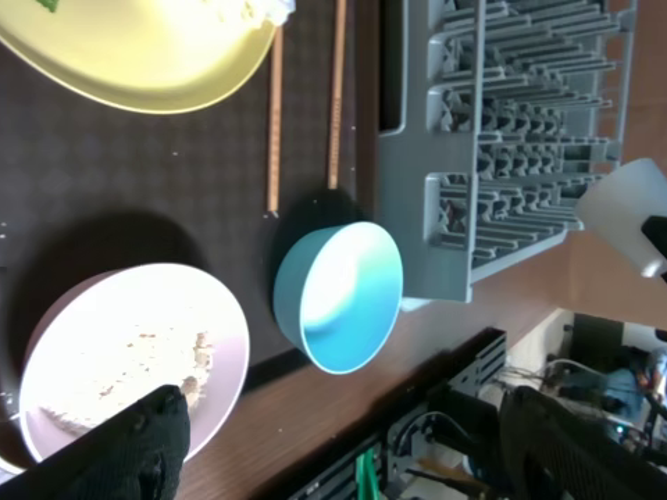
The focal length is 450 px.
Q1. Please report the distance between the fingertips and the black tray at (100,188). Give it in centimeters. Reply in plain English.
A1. approx 20.9cm

